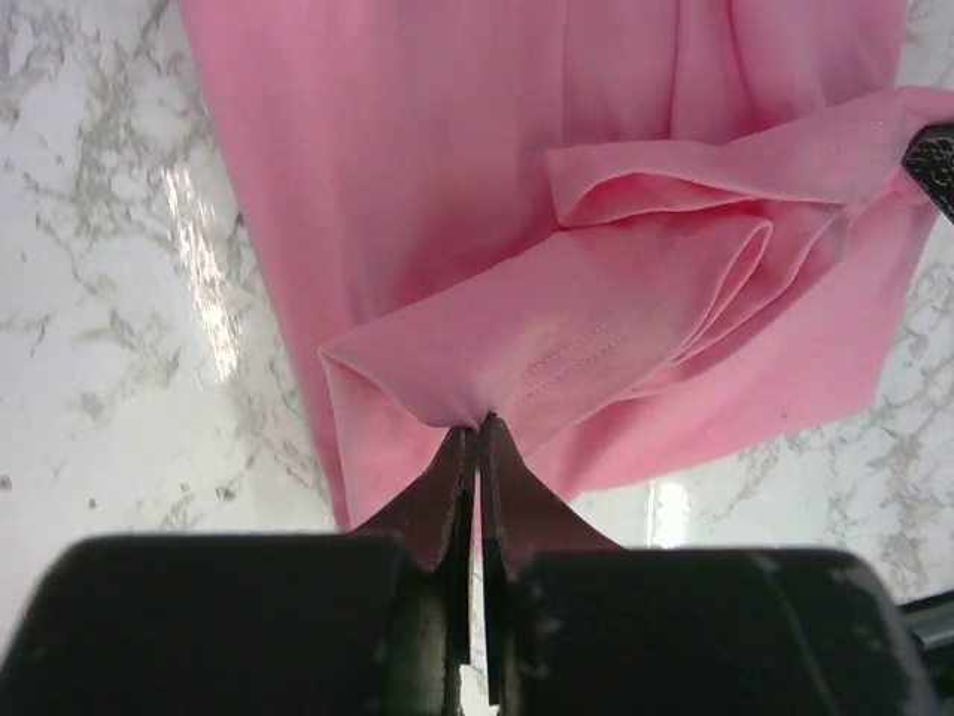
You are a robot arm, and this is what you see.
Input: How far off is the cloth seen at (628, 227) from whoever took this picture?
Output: Roughly 17.9 cm.
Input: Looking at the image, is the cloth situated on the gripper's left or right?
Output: Right!
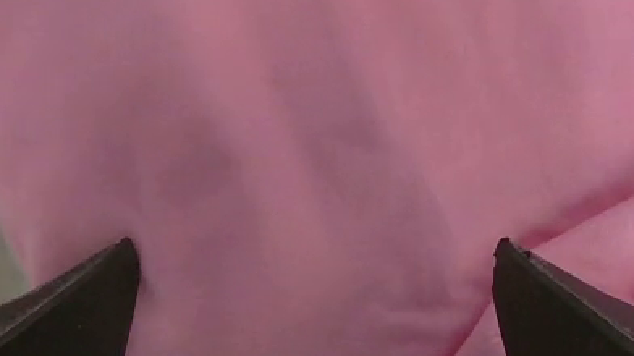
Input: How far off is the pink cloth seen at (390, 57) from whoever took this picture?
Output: Roughly 17.5 cm.
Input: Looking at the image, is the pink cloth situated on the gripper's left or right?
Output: Right!
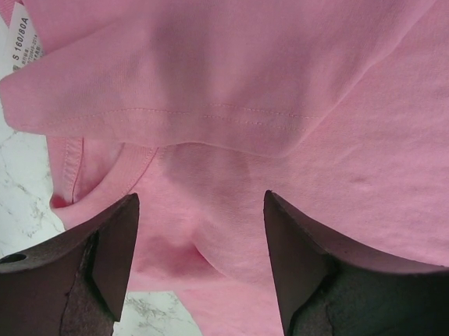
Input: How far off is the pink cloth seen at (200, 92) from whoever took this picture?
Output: Roughly 15.5 cm.
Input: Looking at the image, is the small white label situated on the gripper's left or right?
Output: Left!
